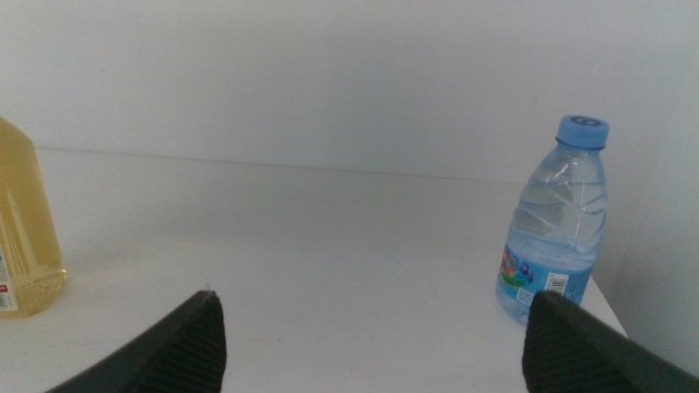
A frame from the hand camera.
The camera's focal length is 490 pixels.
Give the distance from the end effector fingertips to the bottle at [557, 225]. In centimetres, please. Use a full sentence.
Measured from the fingertips, the bottle at [557, 225] is 27.8 cm away.

